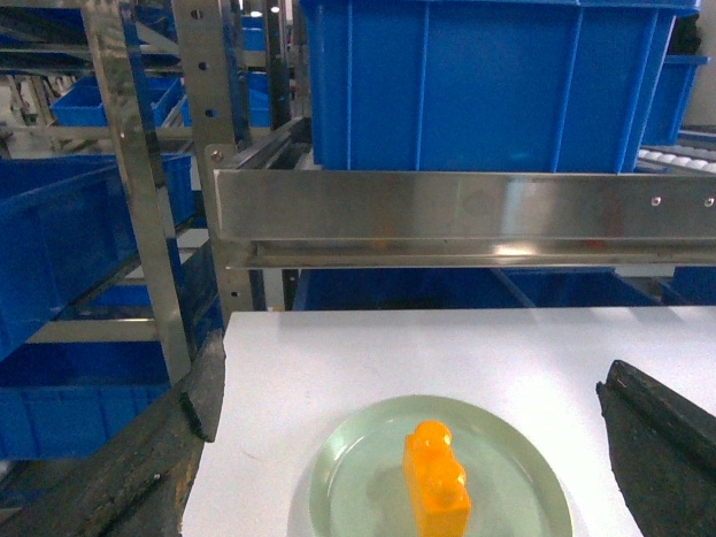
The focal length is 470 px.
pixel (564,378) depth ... 458 millimeters.
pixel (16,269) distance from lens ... 557 millimeters.
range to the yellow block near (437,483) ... 294 millimeters.
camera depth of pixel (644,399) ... 86 millimeters.
